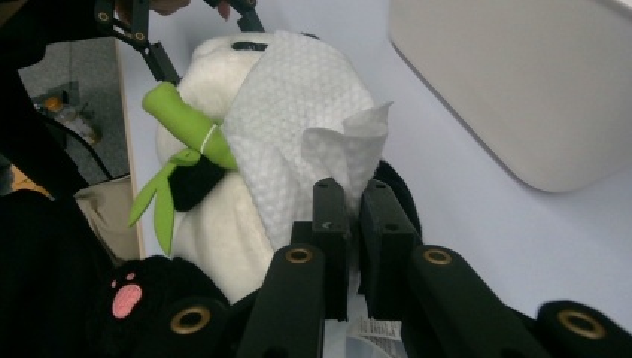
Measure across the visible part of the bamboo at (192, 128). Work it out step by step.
Real span ~ 1.7 cm
Endpoints: (181, 141), (204, 115)
Span in pixels = sqrt((204 - 181)**2 + (141 - 115)**2) = 35 px
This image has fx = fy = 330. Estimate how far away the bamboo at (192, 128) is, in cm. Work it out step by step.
Distance from the camera = focal length * real span / span in pixels = 330 * 1.7 / 35 = 16.0 cm
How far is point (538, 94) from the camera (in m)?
0.206
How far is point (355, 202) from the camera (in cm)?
10.4
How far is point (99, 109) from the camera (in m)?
1.242
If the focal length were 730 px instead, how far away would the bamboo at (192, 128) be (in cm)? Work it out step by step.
Distance from the camera = focal length * real span / span in pixels = 730 * 1.7 / 35 = 35.5 cm
